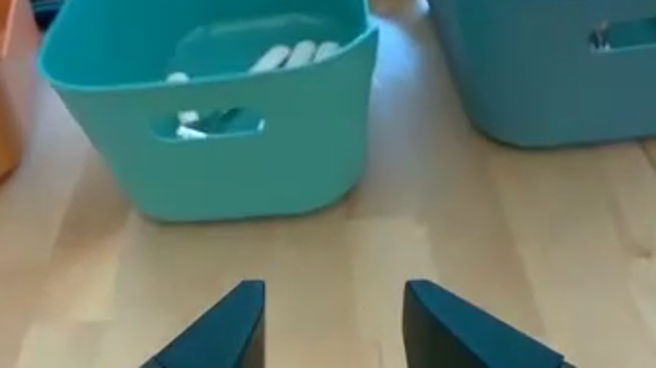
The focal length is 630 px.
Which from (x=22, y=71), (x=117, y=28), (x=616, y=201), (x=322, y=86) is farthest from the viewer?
(x=22, y=71)

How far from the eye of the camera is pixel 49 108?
51.5 cm

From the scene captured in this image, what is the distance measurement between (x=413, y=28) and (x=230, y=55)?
0.158 m

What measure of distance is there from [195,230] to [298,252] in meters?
0.071

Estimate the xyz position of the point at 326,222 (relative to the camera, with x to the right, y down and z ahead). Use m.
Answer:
(-0.002, 0.024, 0.394)

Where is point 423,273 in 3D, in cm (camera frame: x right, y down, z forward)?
(5.2, 5.0, 35.8)

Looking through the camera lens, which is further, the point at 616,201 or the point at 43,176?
the point at 43,176

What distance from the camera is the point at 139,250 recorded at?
391 mm

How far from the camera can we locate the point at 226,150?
342 mm

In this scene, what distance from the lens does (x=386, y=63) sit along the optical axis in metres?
0.514

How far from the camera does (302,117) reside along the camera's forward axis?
33.0 centimetres

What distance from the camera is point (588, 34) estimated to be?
345 mm

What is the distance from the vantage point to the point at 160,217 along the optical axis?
0.389 meters

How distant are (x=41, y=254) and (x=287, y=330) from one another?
0.177 metres

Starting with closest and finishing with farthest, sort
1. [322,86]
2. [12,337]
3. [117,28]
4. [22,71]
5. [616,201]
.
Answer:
1. [322,86]
2. [12,337]
3. [616,201]
4. [117,28]
5. [22,71]

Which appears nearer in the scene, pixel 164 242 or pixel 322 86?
pixel 322 86

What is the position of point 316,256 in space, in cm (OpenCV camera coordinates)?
(-0.8, 4.3, 37.4)

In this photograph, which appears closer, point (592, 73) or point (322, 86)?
point (322, 86)

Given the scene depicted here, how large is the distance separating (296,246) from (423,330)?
0.288m

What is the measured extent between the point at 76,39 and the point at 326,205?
0.187m

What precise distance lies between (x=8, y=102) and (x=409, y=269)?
0.303 m

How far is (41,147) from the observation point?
47.7cm

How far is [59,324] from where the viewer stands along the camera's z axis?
0.354 m
